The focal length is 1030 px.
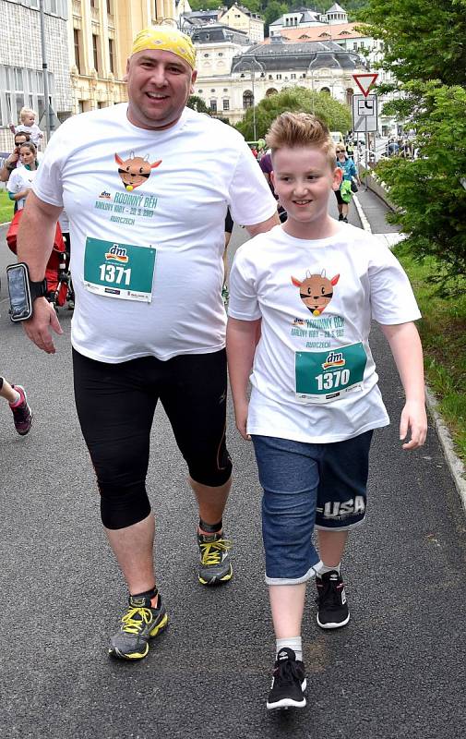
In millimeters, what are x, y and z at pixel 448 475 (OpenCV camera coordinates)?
(1203, 589, 5734)

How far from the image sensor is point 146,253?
344cm

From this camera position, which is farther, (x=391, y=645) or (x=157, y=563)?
(x=157, y=563)

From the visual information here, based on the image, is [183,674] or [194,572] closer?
[183,674]

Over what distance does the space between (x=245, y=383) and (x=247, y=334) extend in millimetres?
163

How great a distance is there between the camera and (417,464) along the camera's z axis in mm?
5988

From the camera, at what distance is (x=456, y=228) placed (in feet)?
25.4

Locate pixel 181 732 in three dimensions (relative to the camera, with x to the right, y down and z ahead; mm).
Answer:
(-154, 1079, 3059)

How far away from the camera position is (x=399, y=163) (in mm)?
7859

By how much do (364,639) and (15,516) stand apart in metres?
2.12

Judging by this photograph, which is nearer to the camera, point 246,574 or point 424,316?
point 246,574

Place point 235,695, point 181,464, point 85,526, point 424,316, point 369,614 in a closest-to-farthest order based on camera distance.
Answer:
point 235,695 < point 369,614 < point 85,526 < point 181,464 < point 424,316

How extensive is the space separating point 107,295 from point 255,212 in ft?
1.93

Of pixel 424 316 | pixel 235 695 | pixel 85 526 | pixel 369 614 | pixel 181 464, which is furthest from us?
pixel 424 316

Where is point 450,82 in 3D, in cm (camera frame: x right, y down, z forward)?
(170, -224, 805)

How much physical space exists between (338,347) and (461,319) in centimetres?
686

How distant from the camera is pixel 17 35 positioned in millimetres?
51375

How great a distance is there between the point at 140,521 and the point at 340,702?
94 centimetres

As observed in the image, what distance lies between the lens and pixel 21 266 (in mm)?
3816

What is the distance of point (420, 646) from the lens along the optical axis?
3.61 meters

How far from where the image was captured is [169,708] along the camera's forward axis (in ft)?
10.5

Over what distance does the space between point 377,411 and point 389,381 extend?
4.90 metres

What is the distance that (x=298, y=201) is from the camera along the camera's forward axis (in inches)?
124
